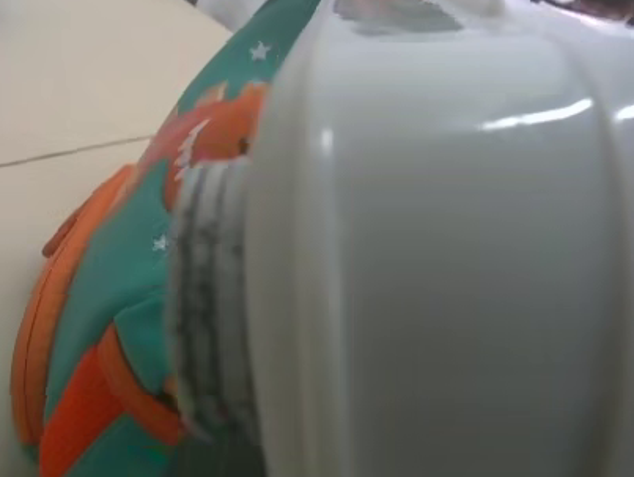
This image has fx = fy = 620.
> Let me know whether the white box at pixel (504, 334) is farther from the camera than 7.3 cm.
No
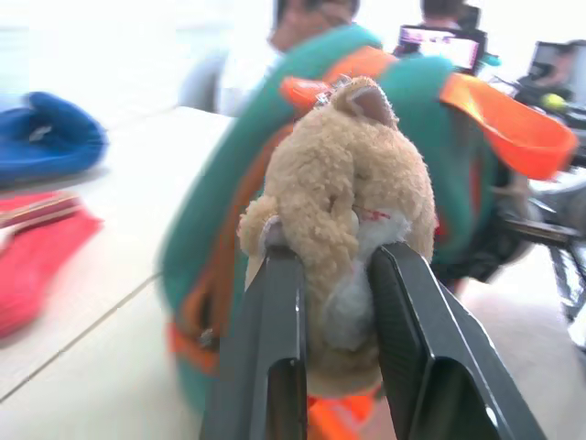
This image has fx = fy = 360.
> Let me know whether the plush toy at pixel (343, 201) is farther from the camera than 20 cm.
No
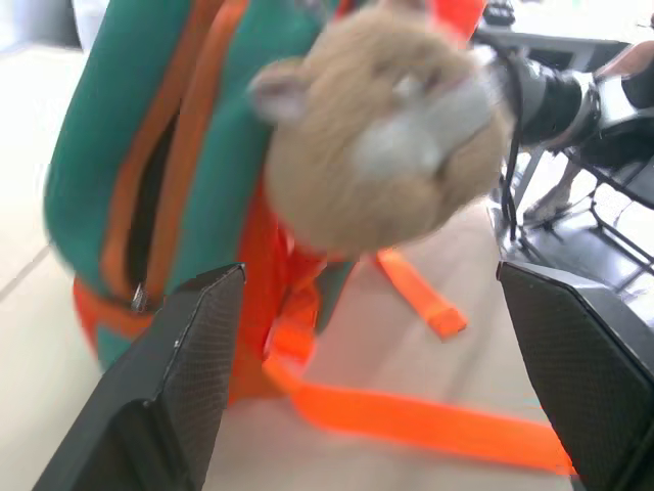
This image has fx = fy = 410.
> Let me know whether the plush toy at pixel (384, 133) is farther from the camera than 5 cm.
Yes
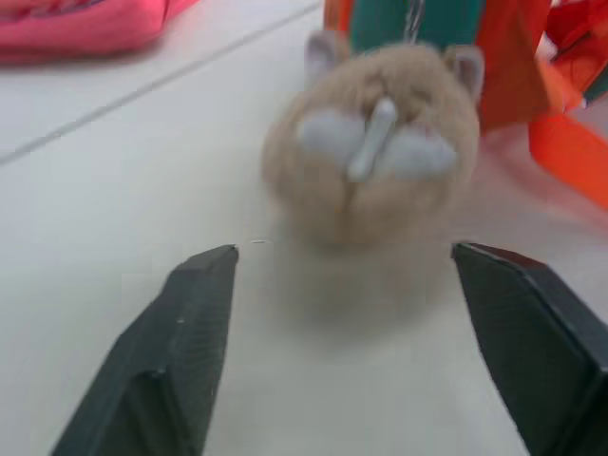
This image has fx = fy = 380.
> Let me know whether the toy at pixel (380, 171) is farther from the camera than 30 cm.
No
